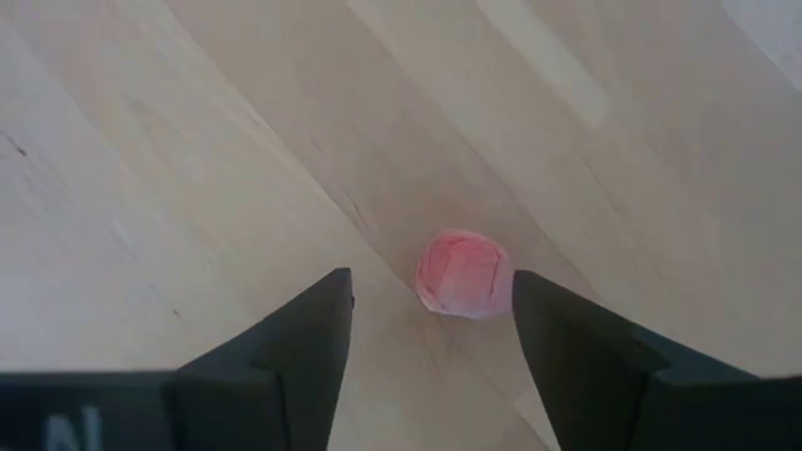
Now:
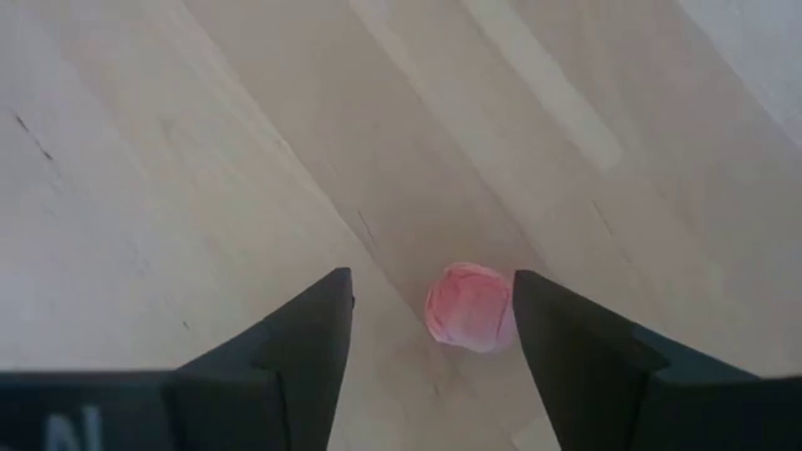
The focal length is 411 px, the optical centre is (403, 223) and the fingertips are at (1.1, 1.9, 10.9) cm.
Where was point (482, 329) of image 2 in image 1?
[474, 295]
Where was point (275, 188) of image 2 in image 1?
[260, 174]
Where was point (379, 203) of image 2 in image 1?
[365, 179]
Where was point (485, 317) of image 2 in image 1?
[477, 282]
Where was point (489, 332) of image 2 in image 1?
[481, 297]
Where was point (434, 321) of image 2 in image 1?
[425, 290]
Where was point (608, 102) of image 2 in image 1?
[597, 56]
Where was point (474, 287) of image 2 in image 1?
[464, 252]
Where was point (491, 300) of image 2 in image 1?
[482, 264]
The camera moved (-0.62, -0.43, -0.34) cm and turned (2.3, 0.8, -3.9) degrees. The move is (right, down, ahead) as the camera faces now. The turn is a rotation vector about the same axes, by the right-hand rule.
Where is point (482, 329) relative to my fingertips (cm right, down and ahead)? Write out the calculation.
In image 1: (474, 295)
Lens distortion: small
With the camera's turn undone = (474, 295) rotated by (-2.3, -0.8, 3.9) degrees = (463, 316)
Parallax in x = 463 - 482 = -19 px
Pixels from centre = 463 - 403 = 60 px
Depth = (focal length * move right - pixels from centre * move ahead) / parallax = (411 * (-0.62) - 60 * (-0.34)) / (-19) = (-254.82 - (-20.4)) / (-19) = -234.42 / (-19) = 12.3 cm
Right of the camera = (x - centre x) * depth / focal length = (482 - 403) * 12.3 / 411 = 2.4 cm
Down from the camera = (y - centre y) * depth / focal length = (329 - 223) * 12.3 / 411 = 3.2 cm
From the fingertips = (right, down, depth) - fingertips = (2.4, 3.2, 12.3) - (1.1, 1.9, 10.9) = (1.3, 1.3, 1.4) cm
If I closed now, would that point be between the fingertips? no
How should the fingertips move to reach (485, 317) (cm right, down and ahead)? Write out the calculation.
In image 1: (477, 282)
Lens distortion: small
With the camera's turn undone = (477, 282) rotated by (-2.3, -0.8, 3.9) degrees = (467, 304)
Parallax in x = 467 - 485 = -18 px
Pixels from centre = 467 - 403 = 64 px
Depth = (focal length * move right - pixels from centre * move ahead) / parallax = (411 * (-0.62) - 64 * (-0.34)) / (-18) = (-254.82 - (-21.76)) / (-18) = -233.06 / (-18) = 12.9 cm
Right of the camera = (x - centre x) * depth / focal length = (485 - 403) * 12.9 / 411 = 2.6 cm
Down from the camera = (y - centre y) * depth / focal length = (317 - 223) * 12.9 / 411 = 3.0 cm
From the fingertips = (right, down, depth) - fingertips = (2.6, 3.0, 12.9) - (1.1, 1.9, 10.9) = (1.5, 1.1, 2.0) cm
If I closed now, would that point be between the fingertips? maybe
